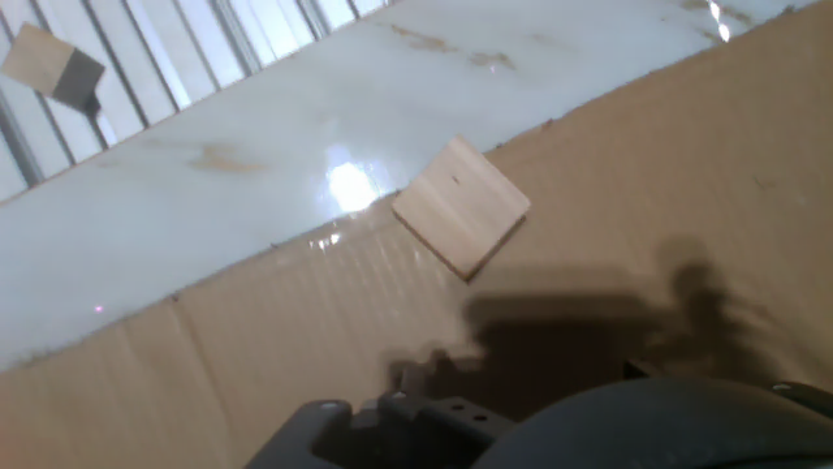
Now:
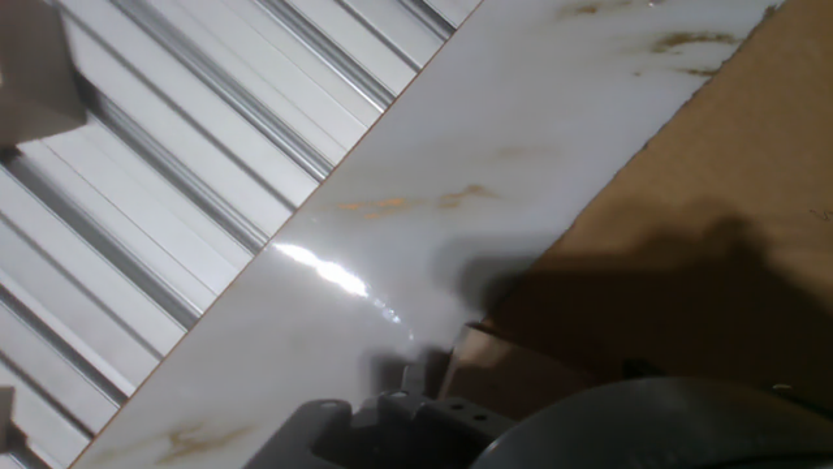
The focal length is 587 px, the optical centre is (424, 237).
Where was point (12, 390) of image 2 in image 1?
[103, 69]
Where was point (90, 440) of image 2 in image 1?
[144, 128]
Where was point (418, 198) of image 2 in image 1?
[455, 48]
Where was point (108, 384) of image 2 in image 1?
[170, 94]
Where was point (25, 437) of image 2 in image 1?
[99, 108]
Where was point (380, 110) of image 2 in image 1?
out of view
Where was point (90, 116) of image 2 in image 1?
out of view
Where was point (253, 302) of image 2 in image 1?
[301, 76]
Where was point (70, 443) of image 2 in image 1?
[130, 125]
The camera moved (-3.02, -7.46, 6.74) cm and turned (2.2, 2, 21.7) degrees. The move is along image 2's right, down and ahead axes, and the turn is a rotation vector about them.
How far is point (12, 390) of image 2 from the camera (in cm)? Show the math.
Match in image 1: (103, 69)
Lens distortion: small
Corrected for the turn = (103, 69) rotated by (-2.2, -2, -21.7) degrees = (42, 225)
Disparity in y = 225 - 390 = -165 px
Pixels from centre = 225 - 237 = -12 px
Depth = (focal length * move down - pixels from centre * move ahead) / disparity = (587 * (-7.46) - (-12) * 6.74) / (-165) = (-4379.02 - (-80.88)) / (-165) = -4298.14 / (-165) = 26.0 cm
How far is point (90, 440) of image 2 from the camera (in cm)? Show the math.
Match in image 1: (144, 128)
Lens distortion: small
Corrected for the turn = (144, 128) rotated by (-2.2, -2, -21.7) degrees = (103, 265)
Disparity in y = 265 - 440 = -175 px
Pixels from centre = 265 - 237 = 28 px
Depth = (focal length * move down - pixels from centre * move ahead) / disparity = (587 * (-7.46) - 28 * 6.74) / (-175) = (-4379.02 - 188.72) / (-175) = -4567.74 / (-175) = 26.1 cm
